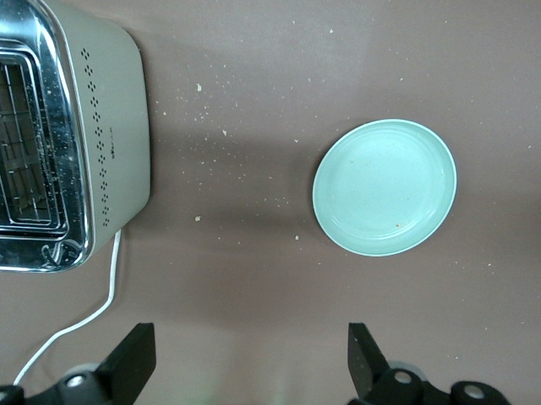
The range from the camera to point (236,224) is 49.6 cm.
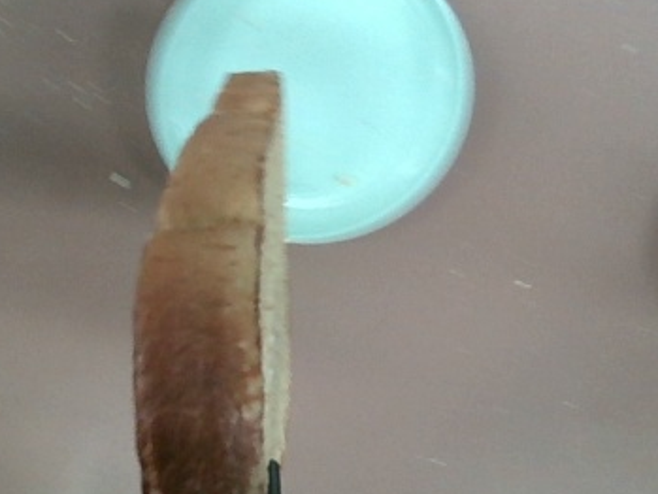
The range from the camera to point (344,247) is 54.5 cm.
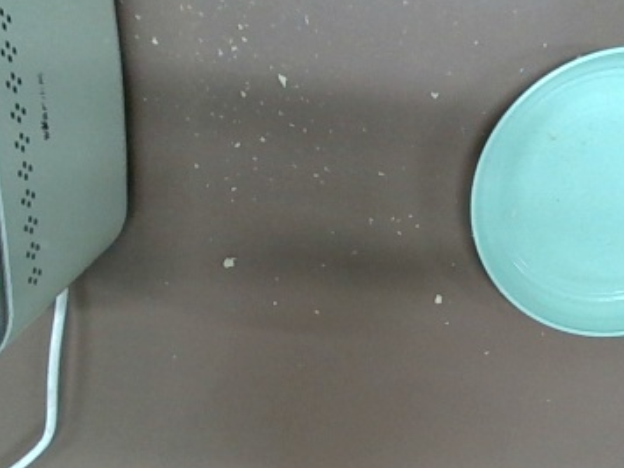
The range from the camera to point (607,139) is 43.2 cm.
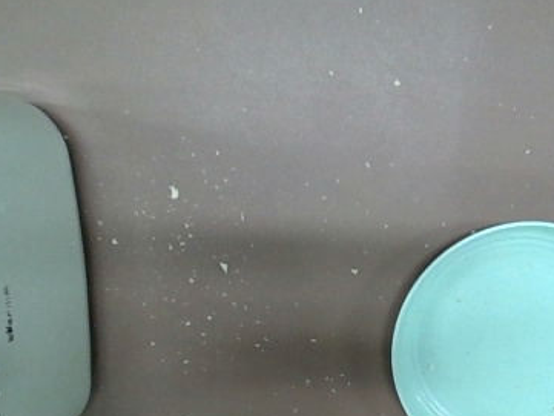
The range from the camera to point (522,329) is 43.8 cm.
